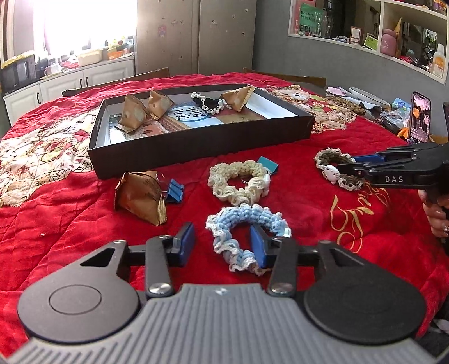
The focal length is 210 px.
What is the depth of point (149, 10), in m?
0.99
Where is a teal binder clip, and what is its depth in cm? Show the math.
Position in the image: (268, 164)
Edges: (258, 159), (277, 171)
Size in the image = sqrt((277 - 258)**2 + (171 - 159)**2) = 22 px
Actual size ~ 2.7 cm
Distance from the camera = focal length * actual size / size in the image = 210 * 2.7 / 22 = 25.8 cm
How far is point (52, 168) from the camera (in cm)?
22.4
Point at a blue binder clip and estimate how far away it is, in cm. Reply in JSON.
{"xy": [174, 190], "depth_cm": 19.8}
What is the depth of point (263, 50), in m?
1.44
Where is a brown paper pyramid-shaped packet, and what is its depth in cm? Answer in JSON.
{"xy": [140, 196], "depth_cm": 16.4}
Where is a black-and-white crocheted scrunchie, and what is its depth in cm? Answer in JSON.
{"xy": [208, 105], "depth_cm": 35.4}
